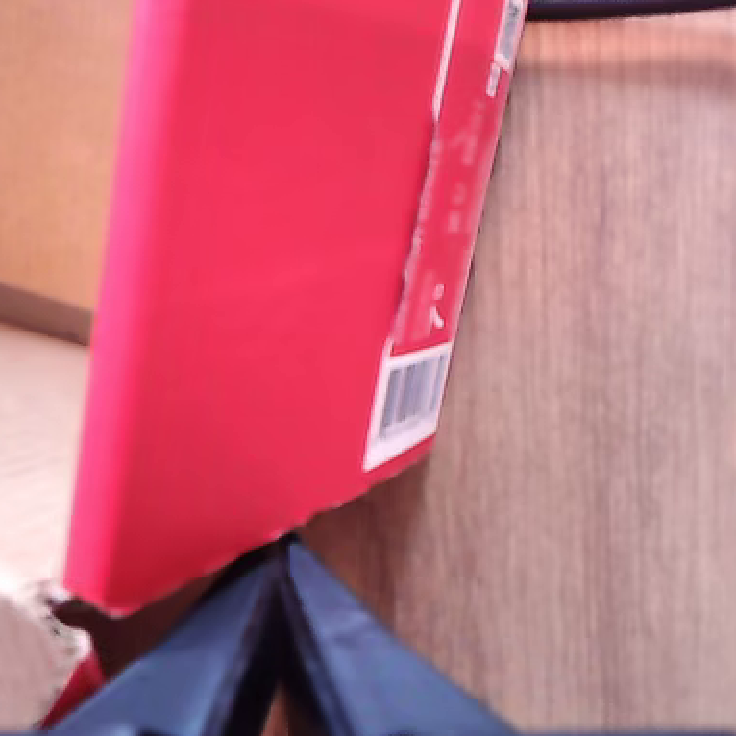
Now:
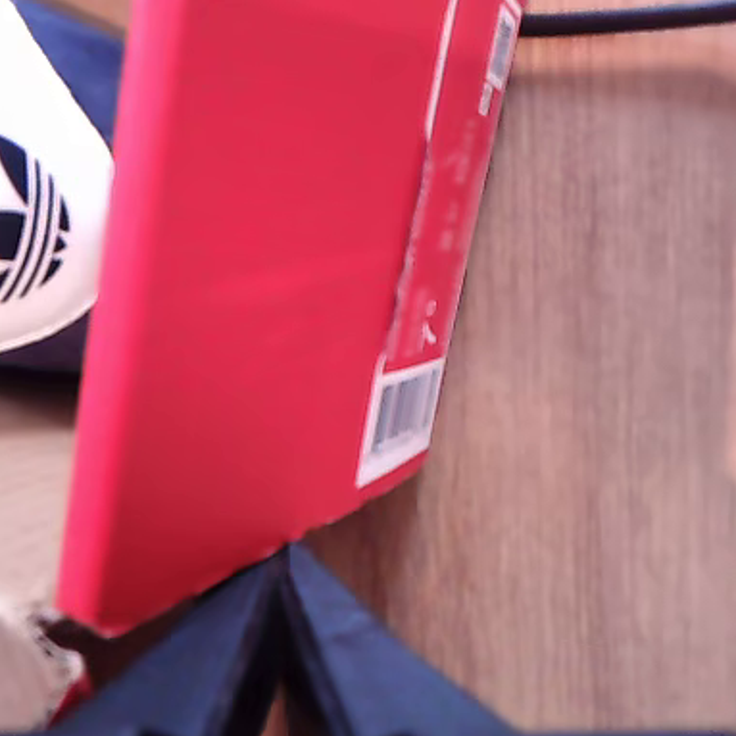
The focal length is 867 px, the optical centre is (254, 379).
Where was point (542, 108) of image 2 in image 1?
[550, 98]
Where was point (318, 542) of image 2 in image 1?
[322, 538]
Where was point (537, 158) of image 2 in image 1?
[545, 149]
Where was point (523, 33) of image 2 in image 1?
[531, 16]
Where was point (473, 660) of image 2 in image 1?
[482, 654]
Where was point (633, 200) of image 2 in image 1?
[642, 192]
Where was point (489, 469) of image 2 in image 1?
[497, 464]
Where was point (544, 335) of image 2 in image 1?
[553, 328]
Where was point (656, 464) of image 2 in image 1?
[666, 458]
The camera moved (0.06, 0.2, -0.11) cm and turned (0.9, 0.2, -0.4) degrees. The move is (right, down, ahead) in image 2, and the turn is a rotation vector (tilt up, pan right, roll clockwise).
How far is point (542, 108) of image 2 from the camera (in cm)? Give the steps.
Same point in image 1: (550, 98)
Lens distortion: small
Without the rotation = (550, 98) rotated by (-0.9, -0.2, 0.4) degrees = (547, 115)
Shift in y = 115 - 108 = 7 px, too small to triangulate
Estimated depth: about 17.4 cm
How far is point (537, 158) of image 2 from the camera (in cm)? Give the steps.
Same point in image 1: (545, 149)
Lens distortion: small
Without the rotation = (545, 149) rotated by (-0.9, -0.2, 0.4) degrees = (542, 166)
Shift in y = 166 - 158 = 8 px, too small to triangulate
Estimated depth: about 17.5 cm
